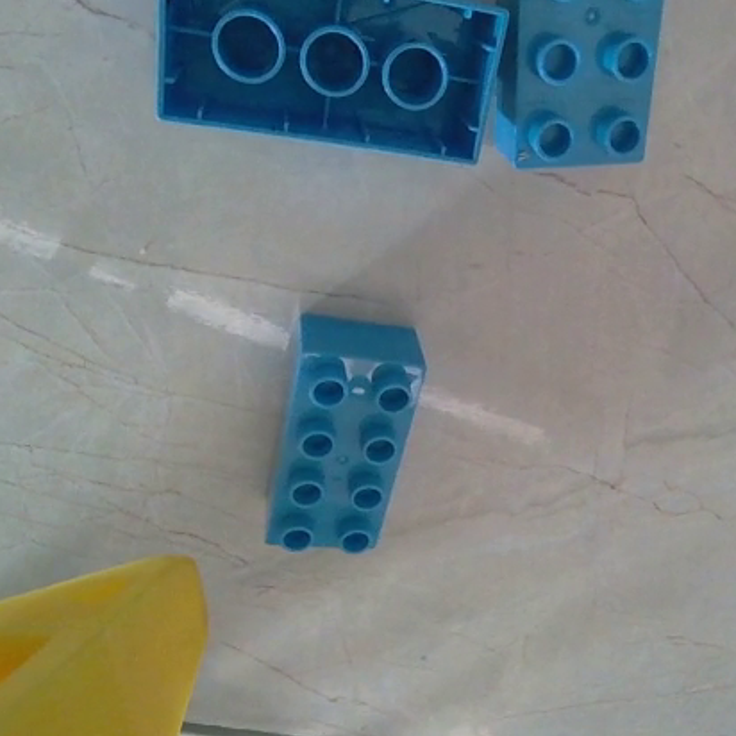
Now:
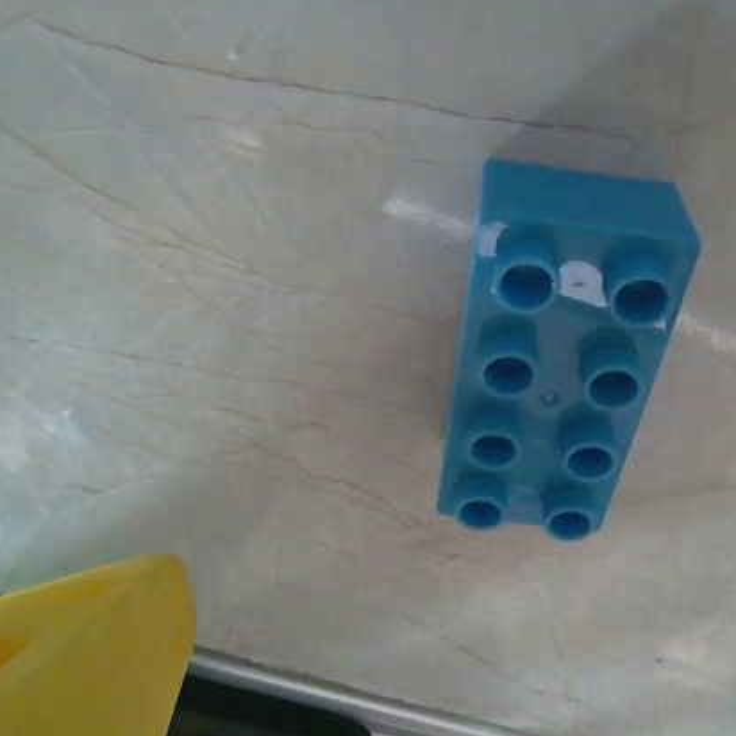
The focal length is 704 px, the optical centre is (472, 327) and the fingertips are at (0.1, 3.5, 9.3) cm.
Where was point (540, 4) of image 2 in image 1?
[335, 233]
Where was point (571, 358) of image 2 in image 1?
[355, 433]
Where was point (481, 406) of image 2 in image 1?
[299, 466]
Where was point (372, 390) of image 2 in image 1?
[216, 463]
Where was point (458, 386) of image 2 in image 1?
[284, 455]
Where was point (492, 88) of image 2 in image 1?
[306, 275]
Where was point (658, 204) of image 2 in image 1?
[404, 341]
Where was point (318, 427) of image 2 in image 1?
[172, 493]
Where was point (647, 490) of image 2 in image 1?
[408, 523]
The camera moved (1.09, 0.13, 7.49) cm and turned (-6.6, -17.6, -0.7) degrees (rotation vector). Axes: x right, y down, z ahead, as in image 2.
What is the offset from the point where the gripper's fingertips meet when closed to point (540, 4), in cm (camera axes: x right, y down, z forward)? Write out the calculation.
Match in image 1: (335, 233)
Lens distortion: small
With the camera's turn undone = (335, 233) rotated by (6.6, 17.6, 0.7) degrees = (555, 149)
Disparity in y = 149 − 4 = 145 px
Pixels from centre = 149 − 327 = -178 px
Depth = (focal length × move down − pixels from centre × move ahead) / disparity = (704 × 0.13 − (-178) × 7.49) / 145 = (91.52 − (-1333.22)) / 145 = 1424.74 / 145 = 9.8 cm
Right of the camera = (x − centre x) × depth / focal length = (540 − 472) × 9.8 / 704 = 0.9 cm
Down from the camera = (y − centre y) × depth / focal length = (4 − 327) × 9.8 / 704 = -4.5 cm
From the fingertips = (right, down, depth) − fingertips = (0.9, -4.5, 9.8) − (0.1, 3.5, 9.3) = (0.8, -8.0, 0.5) cm
If I closed now, would that point be between the fingertips? no
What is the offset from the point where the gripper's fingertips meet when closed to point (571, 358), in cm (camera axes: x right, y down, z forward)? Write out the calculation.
Match in image 1: (355, 433)
Lens distortion: small
With the camera's turn undone = (355, 433) rotated by (6.6, 17.6, 0.7) degrees = (573, 350)
Disparity in y = 350 − 358 = -8 px, too small to triangulate
Depth ≈ 10.7 cm
Right of the camera = (x − centre x) × depth / focal length = (571 − 472) × 10.7 / 704 = 1.5 cm
Down from the camera = (y − centre y) × depth / focal length = (358 − 327) × 10.7 / 704 = 0.5 cm
From the fingertips = (right, down, depth) − fingertips = (1.5, 0.5, 10.7) − (0.1, 3.5, 9.3) = (1.4, -3.0, 1.4) cm
If I closed now, would that point be between the fingertips? no
